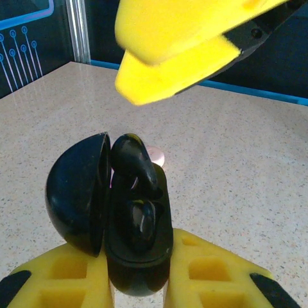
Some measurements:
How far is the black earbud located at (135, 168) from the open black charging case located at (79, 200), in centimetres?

~2.6 centimetres

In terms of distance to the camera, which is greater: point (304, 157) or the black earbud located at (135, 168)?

point (304, 157)

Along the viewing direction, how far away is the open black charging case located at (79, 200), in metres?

~0.062 metres

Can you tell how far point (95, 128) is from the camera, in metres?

~0.491 metres

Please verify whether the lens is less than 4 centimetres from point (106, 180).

no

